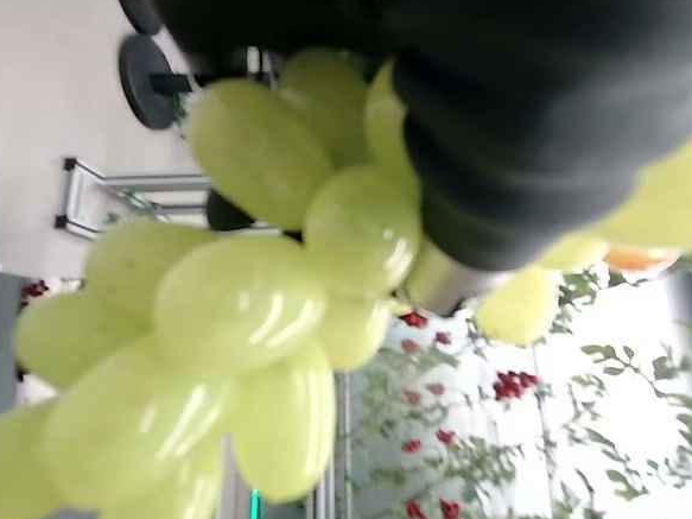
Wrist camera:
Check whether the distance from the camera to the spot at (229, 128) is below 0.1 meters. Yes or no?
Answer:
Yes.
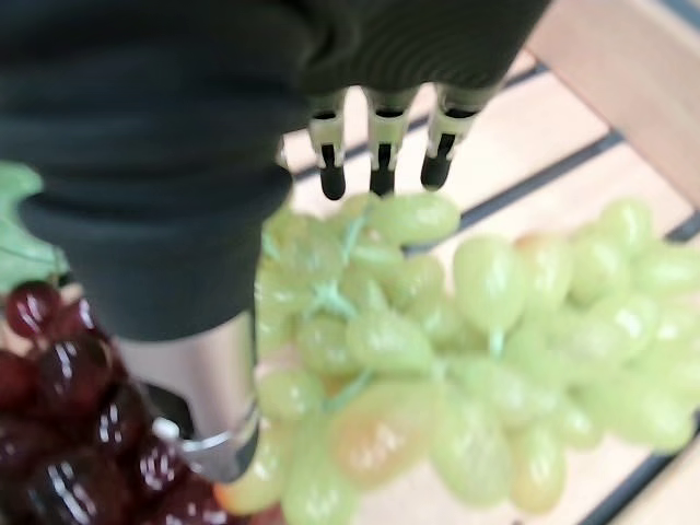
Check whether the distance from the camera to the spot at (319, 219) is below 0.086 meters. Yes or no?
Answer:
No.
